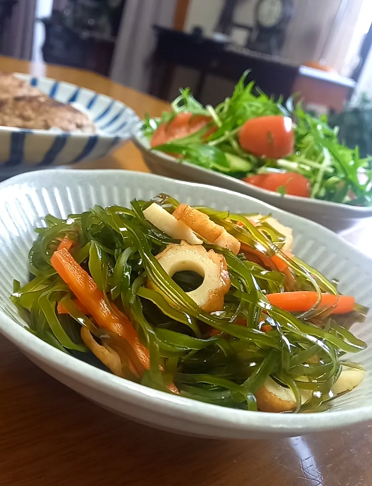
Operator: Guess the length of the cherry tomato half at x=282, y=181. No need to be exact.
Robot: Around 37 mm.
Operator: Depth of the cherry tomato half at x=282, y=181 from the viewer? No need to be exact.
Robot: Around 381 mm.
